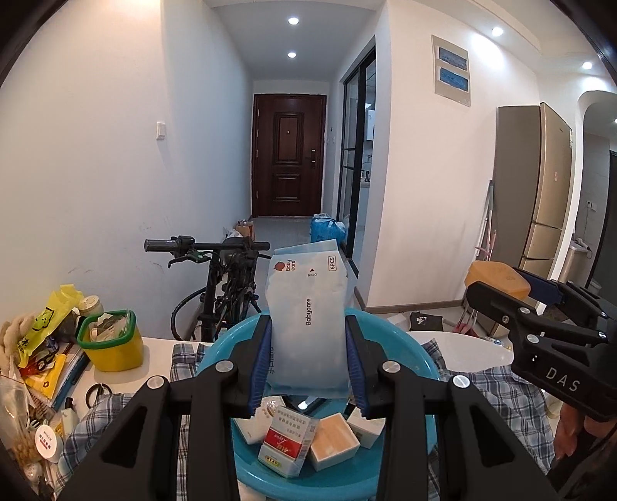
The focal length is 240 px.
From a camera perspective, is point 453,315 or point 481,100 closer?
point 481,100

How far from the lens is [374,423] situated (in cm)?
25.5

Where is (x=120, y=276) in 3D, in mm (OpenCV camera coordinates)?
(-732, 63, 712)

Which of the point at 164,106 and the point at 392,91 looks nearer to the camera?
the point at 164,106

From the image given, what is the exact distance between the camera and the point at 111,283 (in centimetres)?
65.4

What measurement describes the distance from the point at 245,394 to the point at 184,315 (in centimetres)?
151.4

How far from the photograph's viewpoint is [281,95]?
3.147 meters

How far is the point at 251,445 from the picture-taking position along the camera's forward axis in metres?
0.242

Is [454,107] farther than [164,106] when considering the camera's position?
Yes

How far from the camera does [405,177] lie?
52.30 inches

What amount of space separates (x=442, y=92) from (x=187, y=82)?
63.55 inches

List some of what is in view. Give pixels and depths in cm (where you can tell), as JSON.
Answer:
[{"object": "crumpled yellow bag", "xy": [48, 320]}, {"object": "tan-topped box", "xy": [334, 439], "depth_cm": 22.9}, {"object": "red-and-white carton", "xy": [287, 443], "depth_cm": 21.9}, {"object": "checked cloth", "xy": [513, 397]}, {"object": "basin", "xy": [409, 343], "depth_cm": 34.6}, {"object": "white tabletop", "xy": [158, 355], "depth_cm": 39.4}]

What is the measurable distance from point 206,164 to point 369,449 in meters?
1.934

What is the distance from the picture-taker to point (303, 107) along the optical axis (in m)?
3.260

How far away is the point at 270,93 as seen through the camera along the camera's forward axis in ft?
10.235

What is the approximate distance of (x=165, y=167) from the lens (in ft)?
3.341

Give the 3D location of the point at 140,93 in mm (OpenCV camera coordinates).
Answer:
(-720, -715, 628)

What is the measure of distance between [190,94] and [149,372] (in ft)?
5.077
